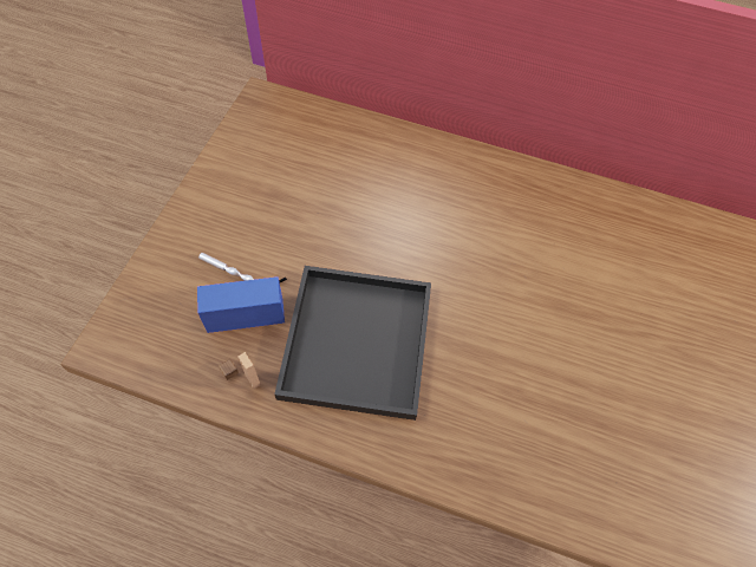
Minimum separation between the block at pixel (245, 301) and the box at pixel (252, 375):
7.0 cm
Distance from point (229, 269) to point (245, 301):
10.9 cm
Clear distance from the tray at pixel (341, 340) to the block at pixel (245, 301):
1.2 cm
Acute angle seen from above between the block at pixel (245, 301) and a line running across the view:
9 deg
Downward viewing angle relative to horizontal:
60 deg
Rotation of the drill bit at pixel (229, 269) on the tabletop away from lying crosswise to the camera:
27 deg
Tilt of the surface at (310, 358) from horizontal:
0 deg
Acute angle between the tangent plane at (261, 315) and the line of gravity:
0 deg
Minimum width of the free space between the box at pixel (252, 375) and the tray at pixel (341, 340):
2.5 cm
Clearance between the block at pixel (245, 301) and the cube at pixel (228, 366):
5.1 cm
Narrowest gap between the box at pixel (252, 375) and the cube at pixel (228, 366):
1.2 cm
